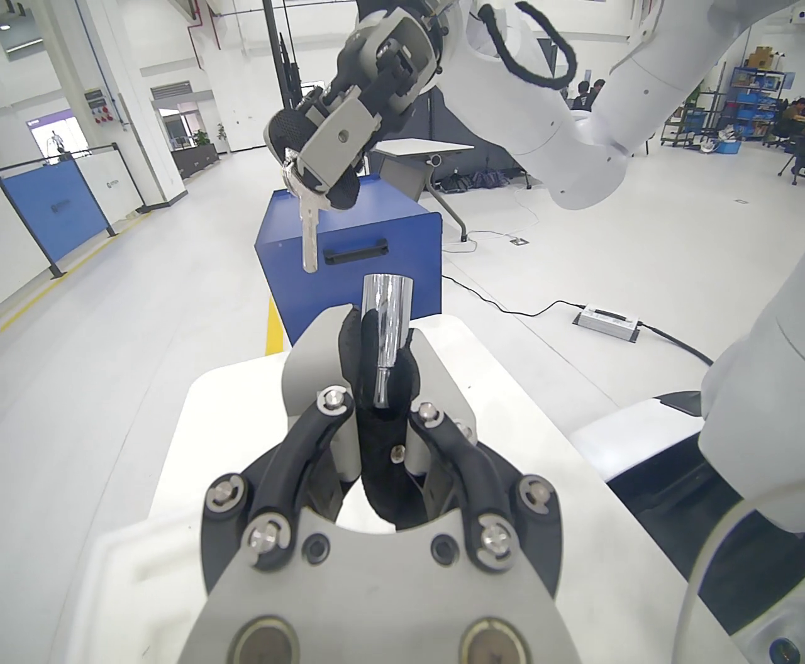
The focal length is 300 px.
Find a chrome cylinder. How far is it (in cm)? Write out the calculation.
Pixel: (387, 293)
Edge pixels: (376, 406), (389, 274)
Size in the image = √((389 − 376)² + (406 − 274)²) = 133 px
Real size ≈ 5.1 cm
Distance = focal length × real size ÷ size in the image = 300 × 5.1 ÷ 133 = 11.5 cm
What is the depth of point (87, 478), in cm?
113.2
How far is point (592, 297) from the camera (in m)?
1.786
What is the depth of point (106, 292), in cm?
254.9
